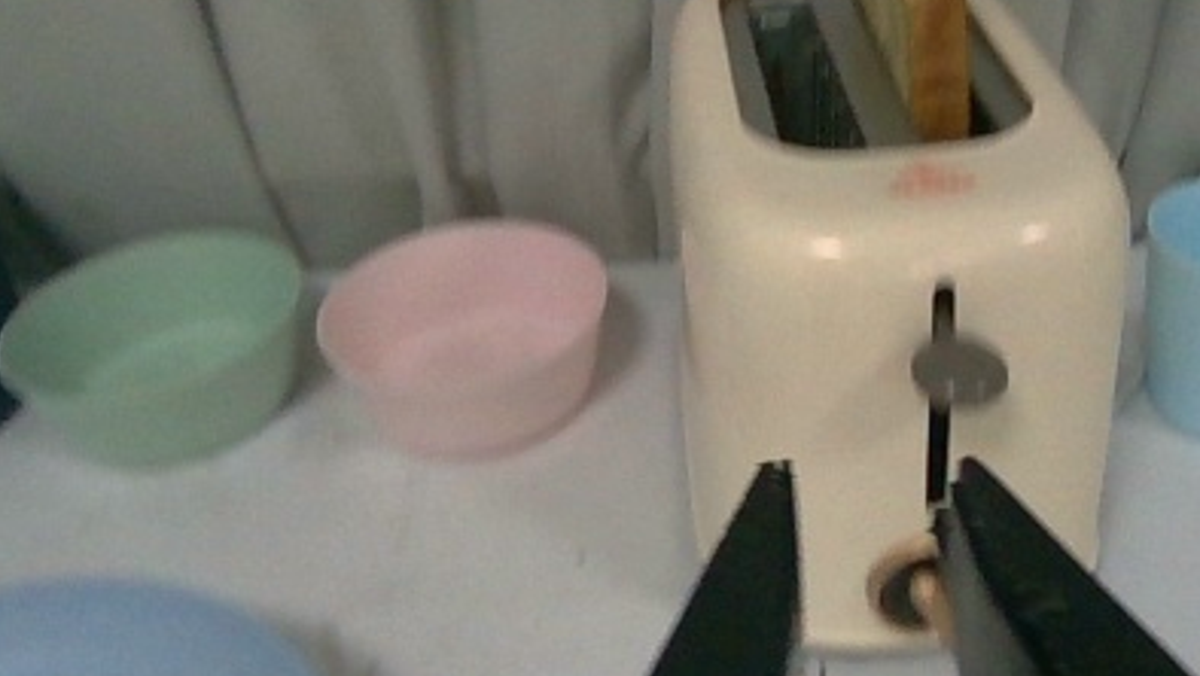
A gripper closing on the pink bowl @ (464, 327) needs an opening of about 113 millimetres.
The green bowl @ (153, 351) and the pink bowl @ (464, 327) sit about 138 millimetres from each other.
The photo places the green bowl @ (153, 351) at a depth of 539 millimetres.
